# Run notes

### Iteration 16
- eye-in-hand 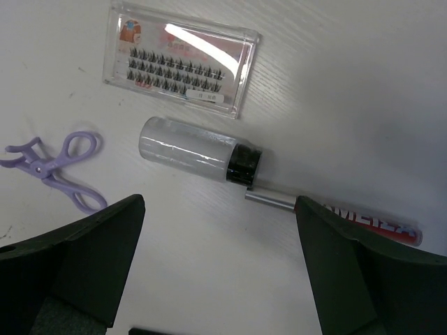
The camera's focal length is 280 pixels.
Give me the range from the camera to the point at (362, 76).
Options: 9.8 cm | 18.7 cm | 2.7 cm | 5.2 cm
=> 18.7 cm
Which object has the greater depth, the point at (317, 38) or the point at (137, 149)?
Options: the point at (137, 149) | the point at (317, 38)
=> the point at (137, 149)
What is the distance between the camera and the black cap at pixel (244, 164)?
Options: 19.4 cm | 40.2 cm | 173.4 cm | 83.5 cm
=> 19.4 cm

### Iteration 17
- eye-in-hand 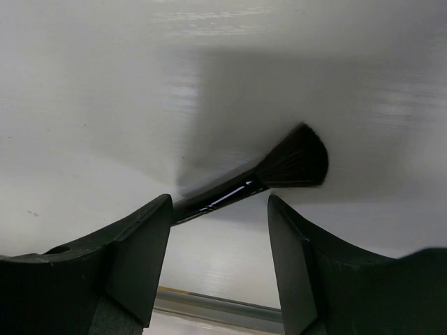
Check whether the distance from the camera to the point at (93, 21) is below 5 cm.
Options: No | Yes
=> No
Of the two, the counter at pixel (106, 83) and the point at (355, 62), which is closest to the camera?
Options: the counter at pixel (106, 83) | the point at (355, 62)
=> the point at (355, 62)
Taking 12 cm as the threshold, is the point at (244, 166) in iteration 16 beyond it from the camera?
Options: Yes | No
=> Yes
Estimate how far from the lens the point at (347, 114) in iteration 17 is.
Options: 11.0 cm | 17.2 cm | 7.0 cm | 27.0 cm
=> 11.0 cm
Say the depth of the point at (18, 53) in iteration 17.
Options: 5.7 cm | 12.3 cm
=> 12.3 cm
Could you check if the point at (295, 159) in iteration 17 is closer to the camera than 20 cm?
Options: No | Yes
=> Yes
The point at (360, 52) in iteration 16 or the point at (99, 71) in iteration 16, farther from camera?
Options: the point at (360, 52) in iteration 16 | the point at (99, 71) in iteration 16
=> the point at (99, 71) in iteration 16
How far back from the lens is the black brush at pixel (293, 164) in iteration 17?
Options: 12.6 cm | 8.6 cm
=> 12.6 cm
